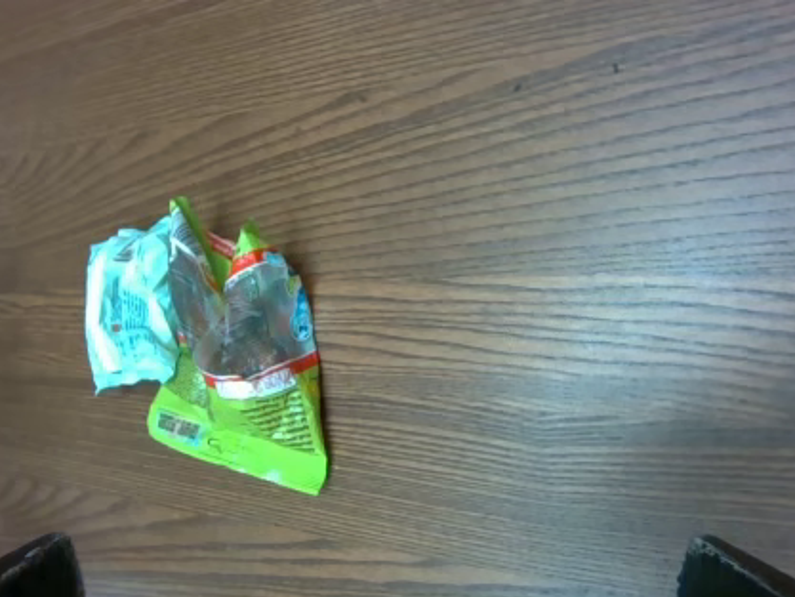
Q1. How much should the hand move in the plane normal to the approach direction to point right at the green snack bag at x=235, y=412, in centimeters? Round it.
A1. Left 9 cm, down 13 cm

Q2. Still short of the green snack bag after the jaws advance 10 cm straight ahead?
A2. Yes

